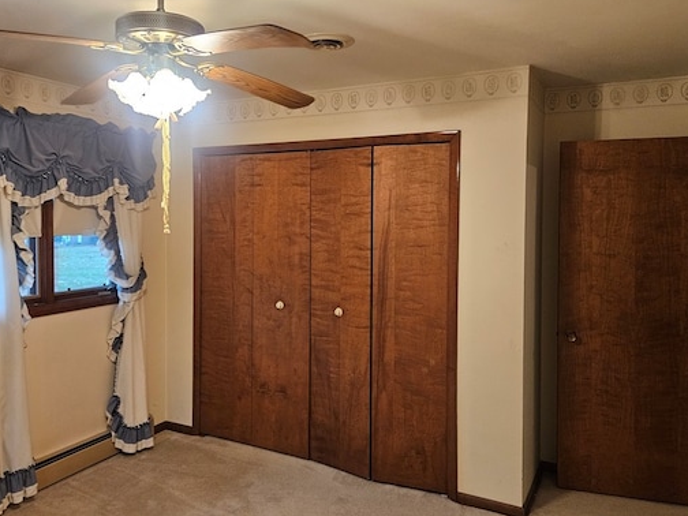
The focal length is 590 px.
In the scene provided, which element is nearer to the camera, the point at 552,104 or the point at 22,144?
the point at 22,144

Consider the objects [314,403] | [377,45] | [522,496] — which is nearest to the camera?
[377,45]

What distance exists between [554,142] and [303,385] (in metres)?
2.18

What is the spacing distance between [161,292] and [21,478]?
1.49 metres

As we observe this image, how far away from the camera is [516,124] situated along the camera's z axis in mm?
3104

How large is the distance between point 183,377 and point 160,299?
0.58 meters

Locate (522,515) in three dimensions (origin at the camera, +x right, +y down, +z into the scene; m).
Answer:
(0.93, 1.34, 3.18)

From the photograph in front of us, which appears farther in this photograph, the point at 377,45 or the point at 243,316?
the point at 243,316

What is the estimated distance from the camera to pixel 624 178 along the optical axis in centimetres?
335

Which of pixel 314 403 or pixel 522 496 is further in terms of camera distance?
pixel 314 403

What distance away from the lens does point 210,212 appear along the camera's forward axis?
4.01m

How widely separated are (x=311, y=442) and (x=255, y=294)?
40.2 inches

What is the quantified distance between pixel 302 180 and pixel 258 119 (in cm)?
54

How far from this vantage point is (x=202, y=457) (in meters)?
3.80

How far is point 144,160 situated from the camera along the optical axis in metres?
3.85

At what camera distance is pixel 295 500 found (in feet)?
10.8

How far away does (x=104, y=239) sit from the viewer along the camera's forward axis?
3654 millimetres

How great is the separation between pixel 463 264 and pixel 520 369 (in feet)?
2.06

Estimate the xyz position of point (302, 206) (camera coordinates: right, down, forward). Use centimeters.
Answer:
(-27, -33, 371)

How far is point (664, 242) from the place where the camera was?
10.9 ft

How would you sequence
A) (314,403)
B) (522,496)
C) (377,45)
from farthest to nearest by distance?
(314,403) → (522,496) → (377,45)

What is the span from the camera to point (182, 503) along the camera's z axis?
3.22 meters

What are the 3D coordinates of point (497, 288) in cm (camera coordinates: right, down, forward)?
(82, 16, 321)
